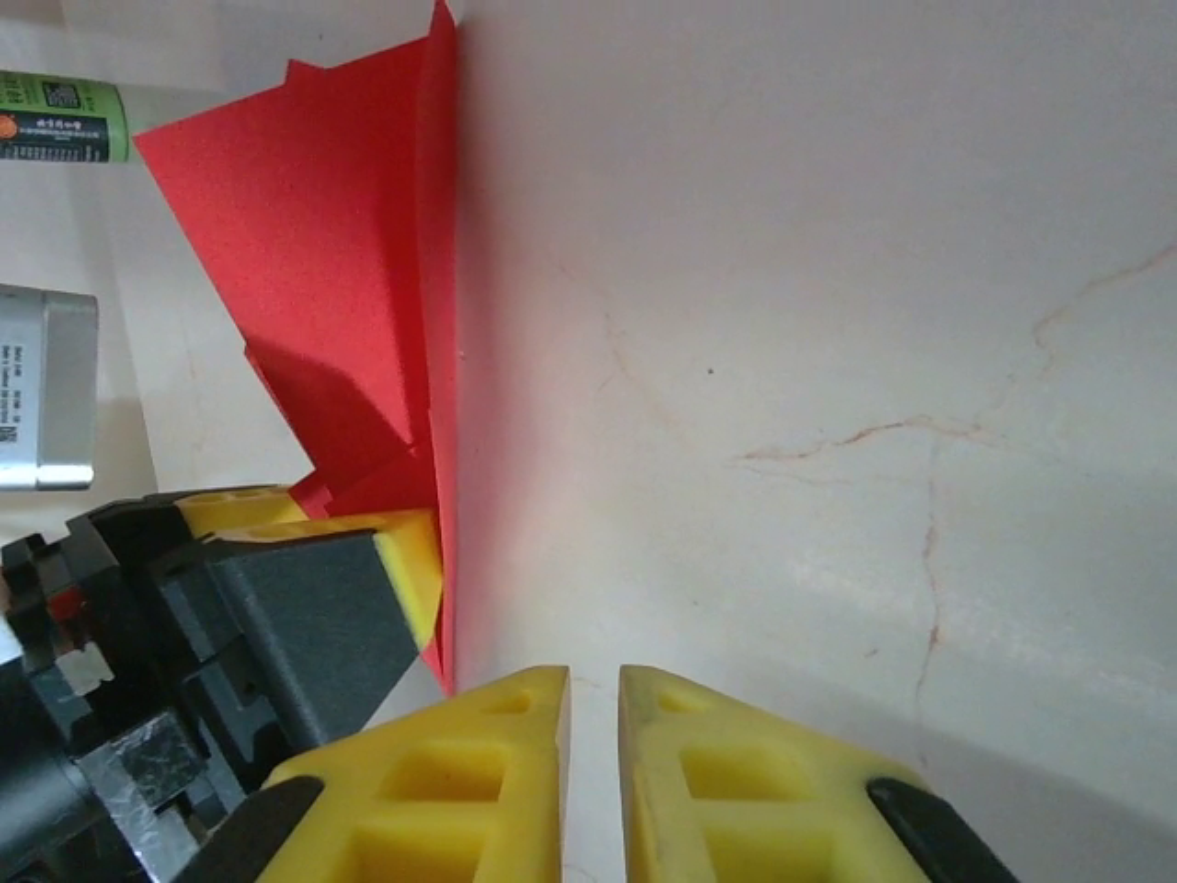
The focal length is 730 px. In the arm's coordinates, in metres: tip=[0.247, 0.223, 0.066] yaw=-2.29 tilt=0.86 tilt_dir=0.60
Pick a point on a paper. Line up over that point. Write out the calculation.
Paper: pixel (308, 192)
Going straight down, the gripper lands at: (827, 573)
Gap right in the picture ≈ -0.135 m
Gap up in the picture ≈ 0.069 m
Picture right, in the arm's axes = (cos(yaw), sin(yaw)) = (cos(-2.29), sin(-2.29)) = (-0.659, -0.752)
Picture up, in the arm's axes = (-sin(yaw), cos(yaw)) = (0.752, -0.659)
Move = gap right · picture right + gap up · picture up = -0.135 · (-0.659, -0.752) + 0.069 · (0.752, -0.659) = (0.141, 0.056) m
Goal = tip + move = (0.247, 0.223) + (0.141, 0.056) = (0.388, 0.279) m
Distance to move = √(0.141² + 0.056²) = 0.152 m
Lined up already (within 0.02 m)? 0.152 ≥ 0.02, so no
